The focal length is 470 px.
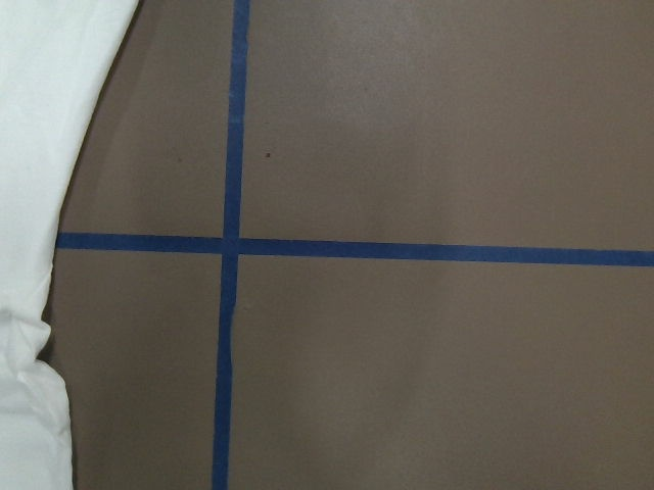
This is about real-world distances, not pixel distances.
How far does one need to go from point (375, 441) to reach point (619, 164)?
23.2 centimetres

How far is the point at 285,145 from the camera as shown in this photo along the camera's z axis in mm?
292

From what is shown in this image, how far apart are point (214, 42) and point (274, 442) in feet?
0.82

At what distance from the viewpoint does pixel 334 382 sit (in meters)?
0.29

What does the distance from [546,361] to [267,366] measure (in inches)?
6.83

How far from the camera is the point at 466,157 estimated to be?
296 mm

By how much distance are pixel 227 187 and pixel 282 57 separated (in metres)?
0.09

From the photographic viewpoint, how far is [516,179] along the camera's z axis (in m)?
0.30

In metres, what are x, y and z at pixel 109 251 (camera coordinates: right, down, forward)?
(-0.133, 0.005, 0.287)

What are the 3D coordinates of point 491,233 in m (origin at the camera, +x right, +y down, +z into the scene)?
(0.102, -0.006, 0.295)

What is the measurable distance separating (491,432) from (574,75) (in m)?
0.23

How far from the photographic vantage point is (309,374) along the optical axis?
28.9 centimetres

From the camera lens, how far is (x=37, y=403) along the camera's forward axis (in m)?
0.28

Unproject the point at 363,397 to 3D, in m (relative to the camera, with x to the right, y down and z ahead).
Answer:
(0.021, 0.095, 0.290)

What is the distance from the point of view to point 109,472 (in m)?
0.28

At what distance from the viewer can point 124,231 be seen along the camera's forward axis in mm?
288

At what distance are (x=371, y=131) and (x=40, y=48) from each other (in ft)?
0.68

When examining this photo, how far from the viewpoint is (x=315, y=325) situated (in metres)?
0.29
